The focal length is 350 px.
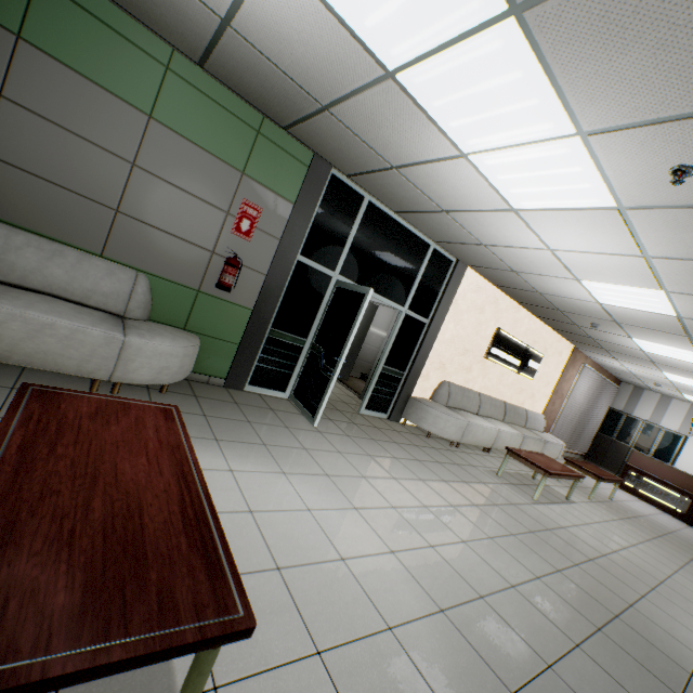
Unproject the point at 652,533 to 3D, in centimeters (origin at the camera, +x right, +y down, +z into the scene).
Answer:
(572, 349, 648)

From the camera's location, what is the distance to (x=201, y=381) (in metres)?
4.54

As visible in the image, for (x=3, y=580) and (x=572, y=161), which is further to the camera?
(x=572, y=161)

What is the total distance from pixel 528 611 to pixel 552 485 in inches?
204

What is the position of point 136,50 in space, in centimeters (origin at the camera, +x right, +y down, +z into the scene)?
(-199, -281, 329)

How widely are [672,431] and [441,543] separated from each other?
42.7 ft

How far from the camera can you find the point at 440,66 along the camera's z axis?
231cm

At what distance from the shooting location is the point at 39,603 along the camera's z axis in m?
0.89

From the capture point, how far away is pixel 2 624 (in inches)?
32.4

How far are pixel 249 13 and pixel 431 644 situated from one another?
434 cm

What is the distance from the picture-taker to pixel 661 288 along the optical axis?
4195 mm

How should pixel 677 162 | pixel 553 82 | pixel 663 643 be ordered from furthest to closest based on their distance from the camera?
pixel 663 643
pixel 677 162
pixel 553 82

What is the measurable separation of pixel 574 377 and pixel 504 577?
982cm

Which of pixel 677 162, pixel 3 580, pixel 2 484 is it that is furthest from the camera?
pixel 677 162

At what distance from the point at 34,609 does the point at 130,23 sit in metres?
4.51

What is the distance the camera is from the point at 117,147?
135 inches

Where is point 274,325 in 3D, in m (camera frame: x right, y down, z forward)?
(-1.02, -0.30, 4.91)

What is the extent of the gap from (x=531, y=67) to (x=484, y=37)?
33 centimetres

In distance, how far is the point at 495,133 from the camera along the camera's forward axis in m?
2.72

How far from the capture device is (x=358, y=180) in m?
4.71

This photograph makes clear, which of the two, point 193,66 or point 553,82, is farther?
point 193,66

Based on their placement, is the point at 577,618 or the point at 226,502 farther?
the point at 577,618

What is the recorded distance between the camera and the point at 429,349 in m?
6.70
